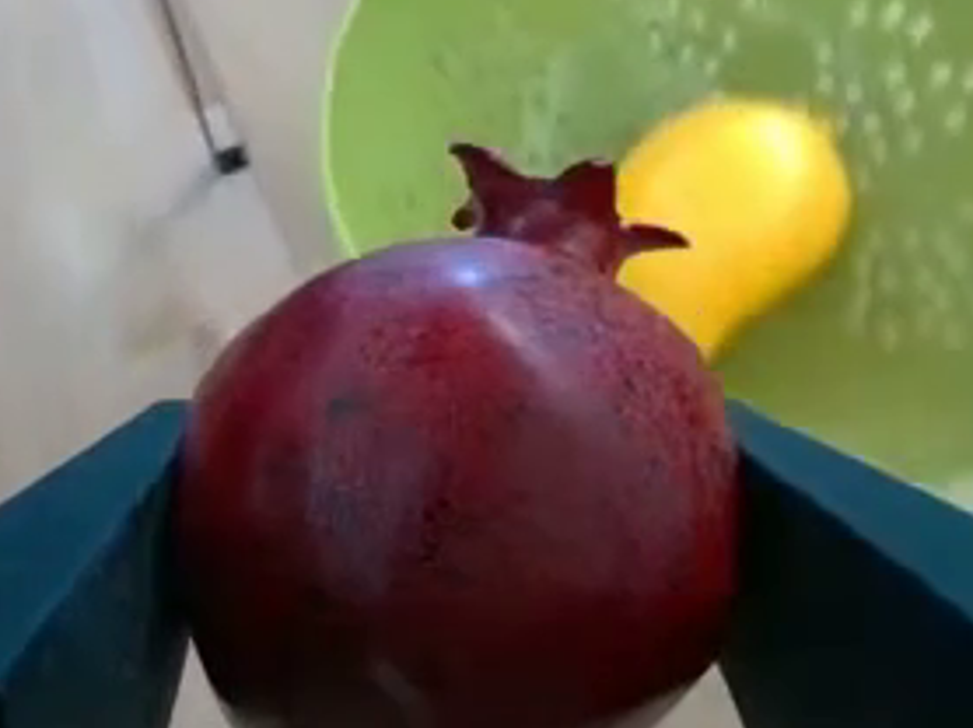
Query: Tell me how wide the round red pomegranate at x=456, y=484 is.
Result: about 4.6 centimetres
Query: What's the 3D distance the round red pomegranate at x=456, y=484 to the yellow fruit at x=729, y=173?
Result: about 17.8 centimetres
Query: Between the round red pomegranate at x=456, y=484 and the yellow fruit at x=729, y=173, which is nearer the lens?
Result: the round red pomegranate
